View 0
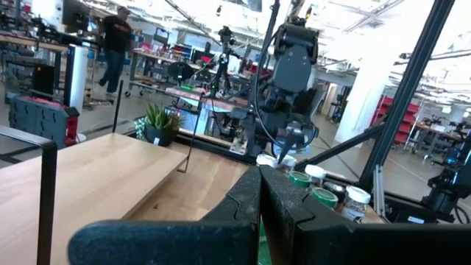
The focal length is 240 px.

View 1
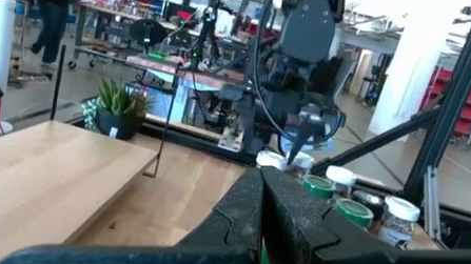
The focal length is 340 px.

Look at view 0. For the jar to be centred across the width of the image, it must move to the left.
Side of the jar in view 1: right.
